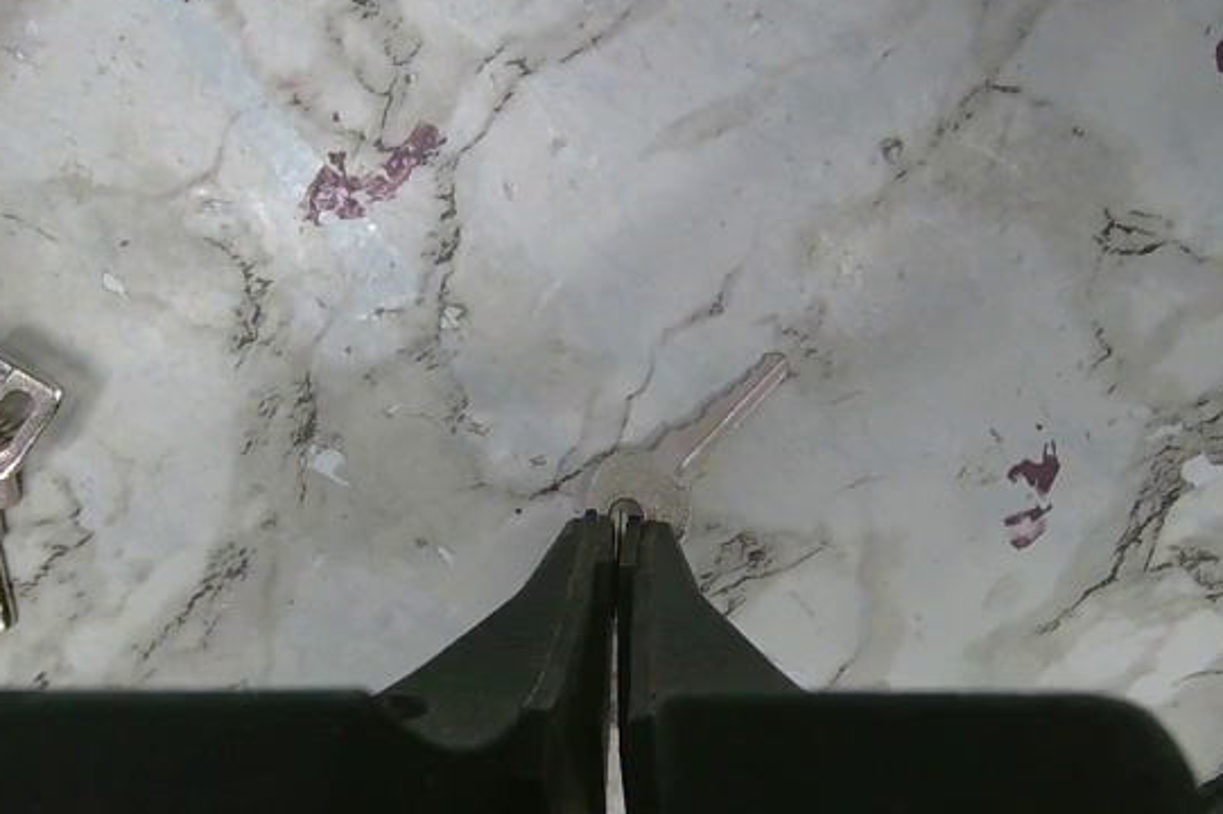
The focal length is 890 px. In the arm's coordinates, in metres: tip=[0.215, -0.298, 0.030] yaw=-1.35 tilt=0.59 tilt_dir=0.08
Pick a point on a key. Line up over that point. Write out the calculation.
Key: at (638, 480)
Going straight down, the gripper lands at: (618, 507)
Error right in the picture ≈ 0.003 m
Error up in the picture ≈ 0.005 m
Picture right, in the arm's axes = (cos(yaw), sin(yaw)) = (cos(-1.35), sin(-1.35)) = (0.219, -0.976)
Picture up, in the arm's axes = (-sin(yaw), cos(yaw)) = (0.976, 0.219)
Move = error right × picture right + error up × picture up = 0.003 × (0.219, -0.976) + 0.005 × (0.976, 0.219) = (0.006, -0.002) m
Target = tip + move = (0.215, -0.298) + (0.006, -0.002) = (0.221, -0.300) m
Length of the move = √(0.006² + (-0.002)²) = 0.006 m
Already lined up (within 0.02 m)? 0.006 < 0.02, so yes
